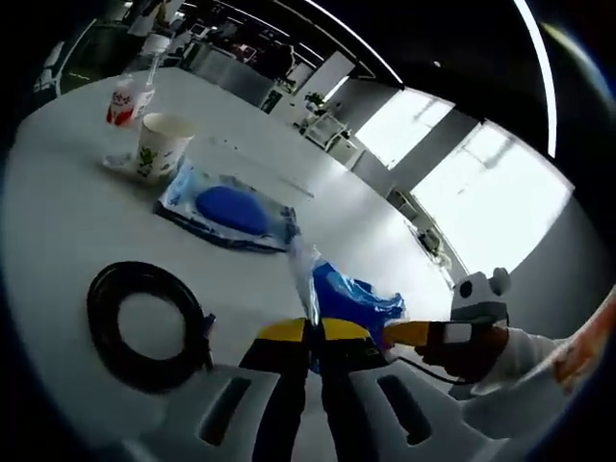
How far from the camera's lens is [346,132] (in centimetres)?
320.8

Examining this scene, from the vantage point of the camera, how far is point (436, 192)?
234.4cm

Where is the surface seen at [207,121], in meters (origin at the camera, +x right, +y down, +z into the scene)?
(-0.270, -0.272, 0.413)

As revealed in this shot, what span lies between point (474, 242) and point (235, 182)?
7.987 feet

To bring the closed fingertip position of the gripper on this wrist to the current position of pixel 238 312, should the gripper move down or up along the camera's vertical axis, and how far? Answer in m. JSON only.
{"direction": "down", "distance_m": 0.036}

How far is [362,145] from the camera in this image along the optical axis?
12.583 ft

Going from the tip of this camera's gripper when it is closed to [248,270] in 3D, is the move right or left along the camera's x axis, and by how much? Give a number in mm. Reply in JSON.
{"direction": "left", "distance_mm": 77}

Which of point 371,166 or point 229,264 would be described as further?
point 371,166

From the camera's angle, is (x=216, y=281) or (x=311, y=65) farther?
(x=311, y=65)

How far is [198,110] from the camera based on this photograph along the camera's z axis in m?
0.425

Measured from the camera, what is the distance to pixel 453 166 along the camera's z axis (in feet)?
7.232

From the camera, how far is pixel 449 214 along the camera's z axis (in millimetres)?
2115

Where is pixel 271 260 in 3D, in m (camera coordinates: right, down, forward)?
(-0.058, 0.043, 0.276)

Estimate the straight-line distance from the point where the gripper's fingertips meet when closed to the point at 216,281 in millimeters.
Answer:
124

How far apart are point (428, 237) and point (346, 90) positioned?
5663 millimetres

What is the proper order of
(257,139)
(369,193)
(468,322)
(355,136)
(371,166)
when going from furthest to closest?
(355,136)
(371,166)
(369,193)
(257,139)
(468,322)

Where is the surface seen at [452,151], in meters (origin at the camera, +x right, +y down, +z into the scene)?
(1.970, -1.097, 2.243)

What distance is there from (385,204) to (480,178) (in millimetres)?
1812

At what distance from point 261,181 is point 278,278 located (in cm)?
22.1

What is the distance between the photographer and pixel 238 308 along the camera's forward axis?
19.1 cm

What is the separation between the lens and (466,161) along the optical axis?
206.4 cm

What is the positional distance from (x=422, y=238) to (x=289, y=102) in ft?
8.622

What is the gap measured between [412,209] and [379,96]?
340.1 cm

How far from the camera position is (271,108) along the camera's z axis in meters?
2.667

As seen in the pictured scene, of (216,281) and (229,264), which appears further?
(229,264)

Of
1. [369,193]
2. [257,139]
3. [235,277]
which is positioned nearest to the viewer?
[235,277]

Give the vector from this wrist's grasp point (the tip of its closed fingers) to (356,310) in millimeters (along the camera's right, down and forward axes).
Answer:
(36, 14, 26)
